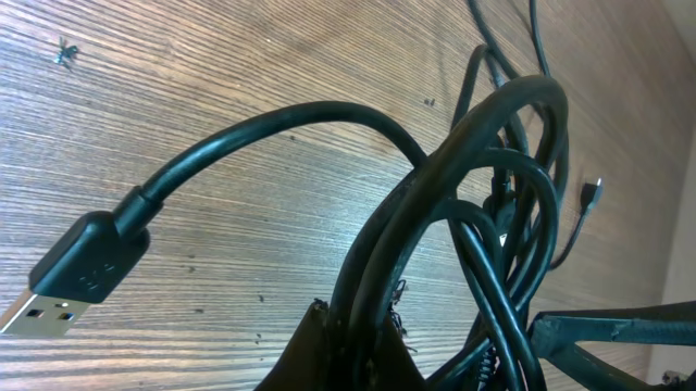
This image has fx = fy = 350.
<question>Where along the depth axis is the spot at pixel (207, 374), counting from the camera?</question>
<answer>20.3 cm</answer>
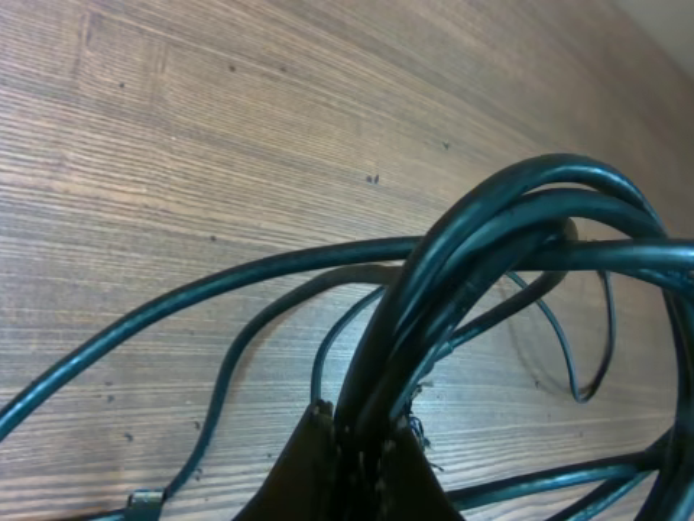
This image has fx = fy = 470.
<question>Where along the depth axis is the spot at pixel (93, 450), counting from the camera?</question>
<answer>22.3 cm</answer>
